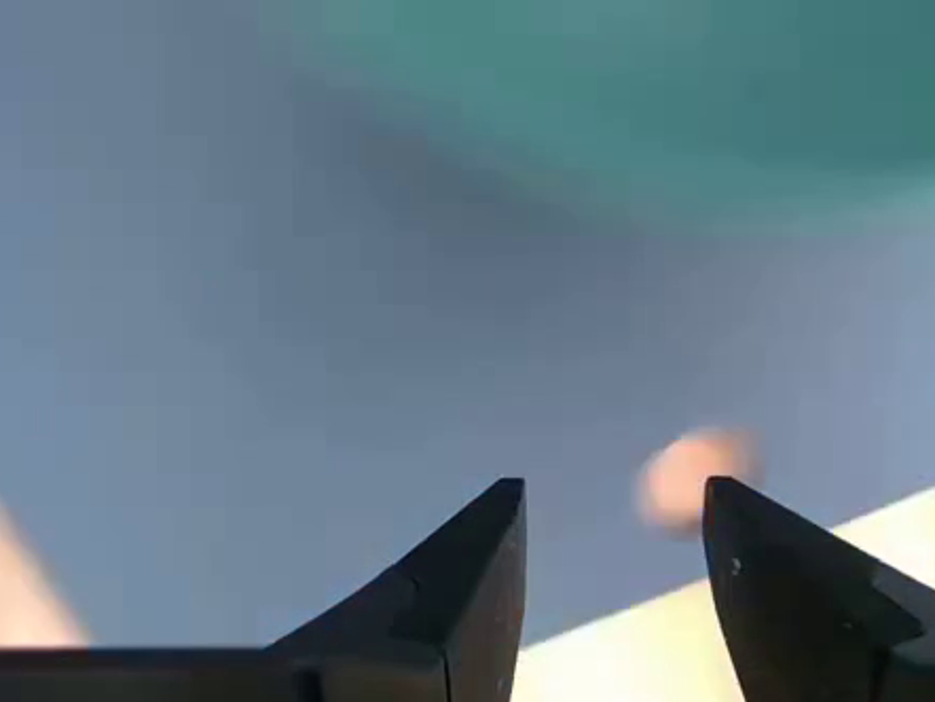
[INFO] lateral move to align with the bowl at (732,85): 2.4cm right.
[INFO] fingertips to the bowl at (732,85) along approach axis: 5.2cm.
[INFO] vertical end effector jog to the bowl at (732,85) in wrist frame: 6.4cm up.
